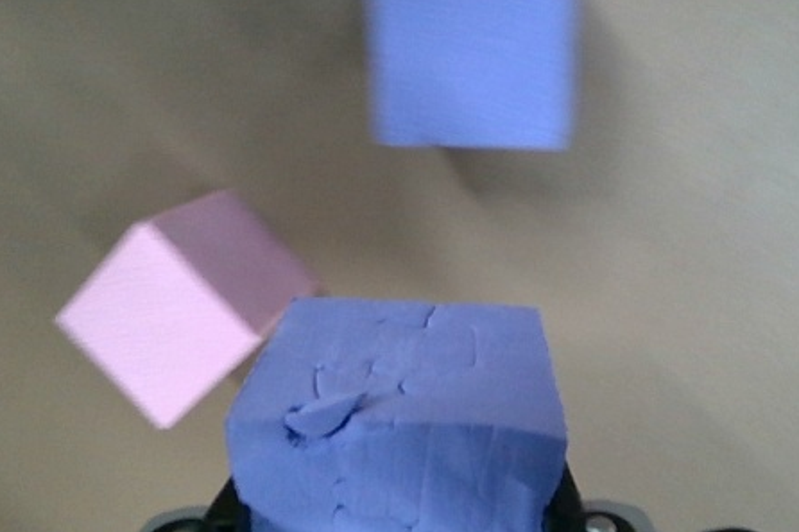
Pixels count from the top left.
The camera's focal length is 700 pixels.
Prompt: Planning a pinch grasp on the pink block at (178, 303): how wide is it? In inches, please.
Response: Approx. 3.3 in

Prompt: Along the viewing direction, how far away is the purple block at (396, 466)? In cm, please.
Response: Approx. 12.2 cm

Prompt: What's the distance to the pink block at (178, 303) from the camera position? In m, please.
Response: Approx. 0.252 m

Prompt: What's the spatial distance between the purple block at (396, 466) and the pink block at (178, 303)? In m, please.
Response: Approx. 0.158 m

